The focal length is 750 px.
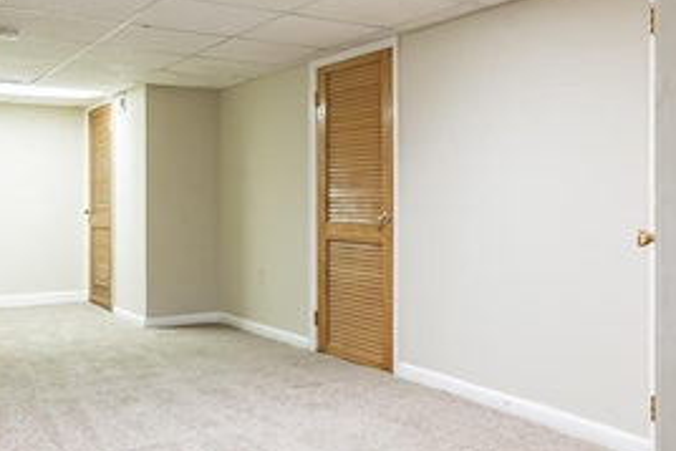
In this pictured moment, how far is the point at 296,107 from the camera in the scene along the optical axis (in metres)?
5.68

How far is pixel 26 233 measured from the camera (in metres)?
7.80

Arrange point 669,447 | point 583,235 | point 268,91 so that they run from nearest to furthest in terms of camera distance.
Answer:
point 669,447, point 583,235, point 268,91

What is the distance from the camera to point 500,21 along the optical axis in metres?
3.87

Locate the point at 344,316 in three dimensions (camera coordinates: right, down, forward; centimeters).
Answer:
(4, 63, 522)

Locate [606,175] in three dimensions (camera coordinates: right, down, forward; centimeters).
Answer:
(121, -23, 335)

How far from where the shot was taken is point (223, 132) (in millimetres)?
6780

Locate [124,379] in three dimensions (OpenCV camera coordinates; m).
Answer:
(-1.32, 0.94, 4.64)

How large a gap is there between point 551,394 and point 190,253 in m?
3.89

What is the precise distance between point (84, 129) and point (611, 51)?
622 cm

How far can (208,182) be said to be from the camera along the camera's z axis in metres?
6.79

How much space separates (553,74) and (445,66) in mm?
814

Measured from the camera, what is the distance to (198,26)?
4275 millimetres

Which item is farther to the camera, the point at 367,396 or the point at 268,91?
the point at 268,91

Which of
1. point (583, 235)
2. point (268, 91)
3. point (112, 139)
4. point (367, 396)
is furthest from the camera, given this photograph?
point (112, 139)

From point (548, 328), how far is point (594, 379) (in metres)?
0.33

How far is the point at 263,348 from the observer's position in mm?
5598

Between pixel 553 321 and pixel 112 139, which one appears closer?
pixel 553 321

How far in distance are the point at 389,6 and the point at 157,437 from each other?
2436 millimetres

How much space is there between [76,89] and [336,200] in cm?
306

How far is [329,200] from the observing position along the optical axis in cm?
534

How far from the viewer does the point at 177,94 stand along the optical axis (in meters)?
6.60

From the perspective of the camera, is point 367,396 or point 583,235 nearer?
point 583,235
